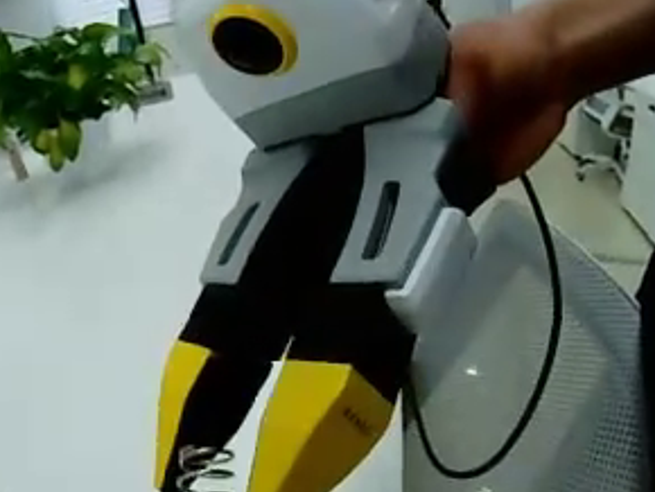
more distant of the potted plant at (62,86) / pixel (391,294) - The potted plant at (62,86).
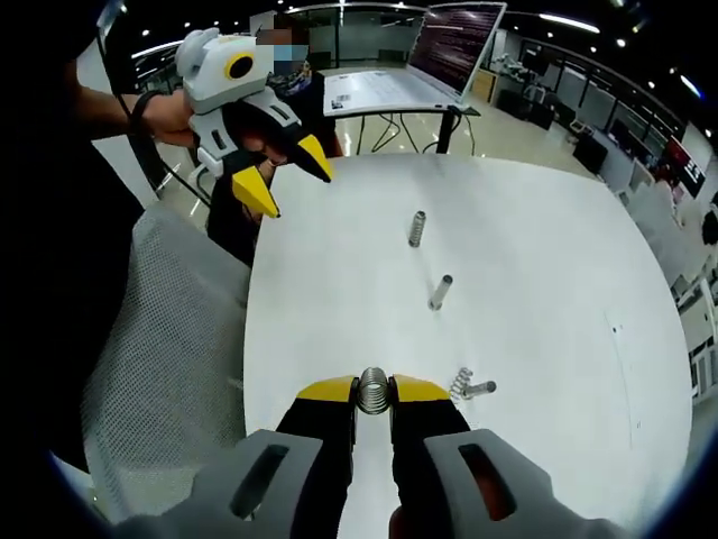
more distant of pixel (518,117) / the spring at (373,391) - Pixel (518,117).
